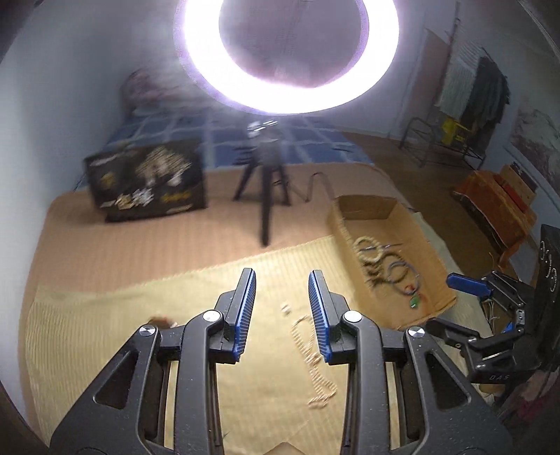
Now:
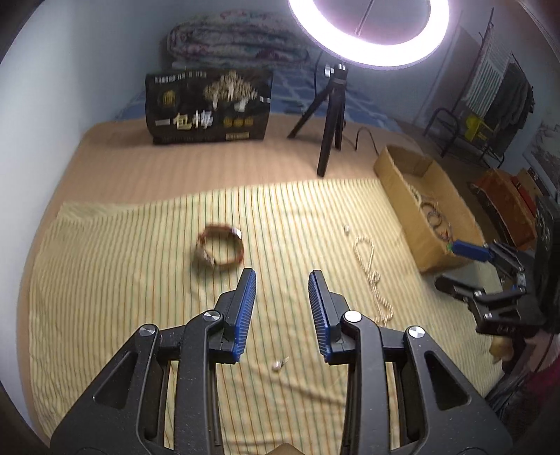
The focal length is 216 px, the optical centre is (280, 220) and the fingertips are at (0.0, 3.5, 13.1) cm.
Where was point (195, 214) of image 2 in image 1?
[141, 304]
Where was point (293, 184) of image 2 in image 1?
[231, 263]
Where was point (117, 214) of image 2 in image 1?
[80, 301]
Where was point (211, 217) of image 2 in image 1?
[154, 309]
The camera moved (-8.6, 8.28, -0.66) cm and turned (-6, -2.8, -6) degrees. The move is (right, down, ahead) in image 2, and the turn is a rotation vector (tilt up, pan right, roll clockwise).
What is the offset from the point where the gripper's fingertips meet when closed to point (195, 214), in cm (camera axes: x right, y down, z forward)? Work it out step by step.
In image 1: (141, 304)
Lens distortion: too large to triangulate
Depth ≈ 27.9 cm
Right of the camera ≈ -11.6 cm
Down from the camera ≈ -0.9 cm
Offset = (right, down, depth) − fingertips = (-11.6, -0.9, 27.9) − (0.0, 3.5, 13.1) = (-11.6, -4.4, 14.8) cm
Between the fingers? no
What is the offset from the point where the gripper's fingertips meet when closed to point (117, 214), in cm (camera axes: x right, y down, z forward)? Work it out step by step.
In image 1: (80, 301)
Lens distortion: too large to triangulate
Depth ≈ 24.8 cm
Right of the camera ≈ -23.8 cm
Down from the camera ≈ -0.9 cm
Offset = (right, down, depth) − fingertips = (-23.8, -0.9, 24.8) − (0.0, 3.5, 13.1) = (-23.8, -4.4, 11.7) cm
Between the fingers? no
